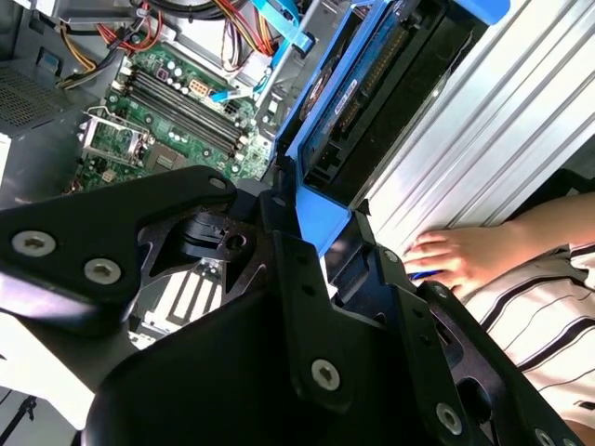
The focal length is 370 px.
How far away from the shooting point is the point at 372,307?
4.25 inches

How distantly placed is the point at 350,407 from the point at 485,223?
19.99 inches

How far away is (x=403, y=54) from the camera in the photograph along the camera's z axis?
0.398 ft

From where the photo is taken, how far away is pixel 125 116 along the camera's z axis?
0.428 metres

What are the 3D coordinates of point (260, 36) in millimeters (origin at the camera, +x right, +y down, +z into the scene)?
(-33, -173, 343)

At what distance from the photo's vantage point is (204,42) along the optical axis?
39.7cm

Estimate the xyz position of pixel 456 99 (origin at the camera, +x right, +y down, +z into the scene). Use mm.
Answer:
(187, -141, 424)

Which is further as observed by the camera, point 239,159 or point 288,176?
point 239,159

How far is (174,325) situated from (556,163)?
20.08 inches

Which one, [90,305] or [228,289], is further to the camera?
[228,289]

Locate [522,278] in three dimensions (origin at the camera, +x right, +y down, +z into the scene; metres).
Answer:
(0.388, 0.098, 0.627)

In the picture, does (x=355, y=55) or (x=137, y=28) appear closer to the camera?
(x=355, y=55)

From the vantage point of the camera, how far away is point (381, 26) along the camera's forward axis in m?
0.128

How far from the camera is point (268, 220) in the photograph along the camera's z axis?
10.6 cm

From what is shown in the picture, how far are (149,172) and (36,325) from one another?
0.432 m

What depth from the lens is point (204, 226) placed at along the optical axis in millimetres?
104

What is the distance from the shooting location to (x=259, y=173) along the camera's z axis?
17.99 inches

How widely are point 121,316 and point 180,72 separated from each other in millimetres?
385

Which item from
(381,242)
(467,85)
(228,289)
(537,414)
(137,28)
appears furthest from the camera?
(381,242)

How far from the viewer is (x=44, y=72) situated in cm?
40.6

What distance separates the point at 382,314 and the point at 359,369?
2.7cm

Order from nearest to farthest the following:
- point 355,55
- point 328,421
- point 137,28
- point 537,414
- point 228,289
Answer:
point 328,421 < point 537,414 < point 228,289 < point 355,55 < point 137,28

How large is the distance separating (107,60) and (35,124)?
110 mm
